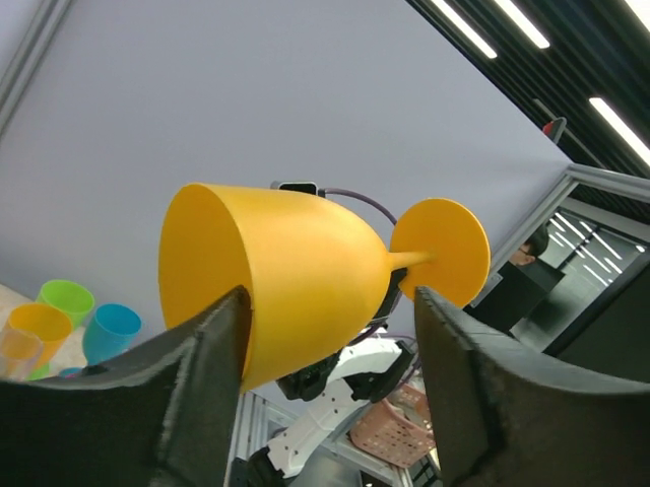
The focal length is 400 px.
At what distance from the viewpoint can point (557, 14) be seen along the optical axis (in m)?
2.534

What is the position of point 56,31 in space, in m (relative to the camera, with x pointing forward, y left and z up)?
(0.725, 0.506, 0.392)

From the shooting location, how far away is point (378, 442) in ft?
3.649

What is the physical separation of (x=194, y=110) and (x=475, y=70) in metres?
0.579

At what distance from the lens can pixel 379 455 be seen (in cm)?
113.3

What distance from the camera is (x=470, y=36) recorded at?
3.305 metres

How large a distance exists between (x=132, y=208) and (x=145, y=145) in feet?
0.456

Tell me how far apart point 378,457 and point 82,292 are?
897 millimetres

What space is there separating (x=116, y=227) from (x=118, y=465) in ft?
2.962

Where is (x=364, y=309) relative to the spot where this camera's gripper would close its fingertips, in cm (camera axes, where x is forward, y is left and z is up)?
(2.7, -1.4, -1.0)

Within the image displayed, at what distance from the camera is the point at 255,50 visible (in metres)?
0.763

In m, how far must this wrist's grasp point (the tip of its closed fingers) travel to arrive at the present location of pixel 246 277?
0.033

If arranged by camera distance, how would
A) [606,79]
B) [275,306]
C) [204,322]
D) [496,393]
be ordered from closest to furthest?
[496,393] → [204,322] → [275,306] → [606,79]

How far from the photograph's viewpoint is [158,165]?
0.818m

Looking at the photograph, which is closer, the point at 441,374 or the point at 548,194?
the point at 441,374

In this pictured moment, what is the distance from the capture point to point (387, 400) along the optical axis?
1.145 metres

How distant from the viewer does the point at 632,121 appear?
293.0 centimetres

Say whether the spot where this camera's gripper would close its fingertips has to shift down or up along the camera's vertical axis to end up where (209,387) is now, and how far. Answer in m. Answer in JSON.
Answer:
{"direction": "down", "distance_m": 0.017}

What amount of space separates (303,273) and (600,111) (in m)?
3.633

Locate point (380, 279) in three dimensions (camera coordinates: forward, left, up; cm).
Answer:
(18.8, -2.4, -1.7)

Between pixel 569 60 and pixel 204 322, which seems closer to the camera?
pixel 204 322

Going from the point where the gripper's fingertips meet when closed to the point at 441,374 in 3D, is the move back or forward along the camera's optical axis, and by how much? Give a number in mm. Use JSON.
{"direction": "back", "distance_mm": 39}

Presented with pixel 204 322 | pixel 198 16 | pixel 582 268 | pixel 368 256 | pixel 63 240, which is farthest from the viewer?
pixel 582 268

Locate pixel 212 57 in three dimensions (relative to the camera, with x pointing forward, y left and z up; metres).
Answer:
(0.761, 0.227, 0.361)

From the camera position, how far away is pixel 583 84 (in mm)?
2977

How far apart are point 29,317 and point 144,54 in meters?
0.508

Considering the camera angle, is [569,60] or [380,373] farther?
[569,60]
